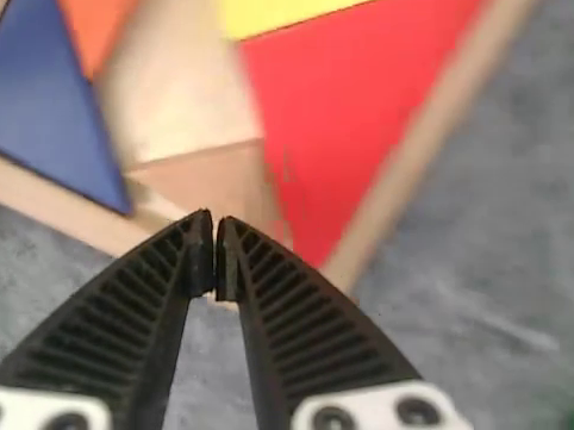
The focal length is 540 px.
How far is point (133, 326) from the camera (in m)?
0.092
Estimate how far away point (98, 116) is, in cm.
13.8
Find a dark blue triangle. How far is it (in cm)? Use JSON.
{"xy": [29, 108], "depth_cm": 13.4}
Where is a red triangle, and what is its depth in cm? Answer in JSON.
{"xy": [342, 78], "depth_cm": 13.7}
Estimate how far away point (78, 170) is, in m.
0.138
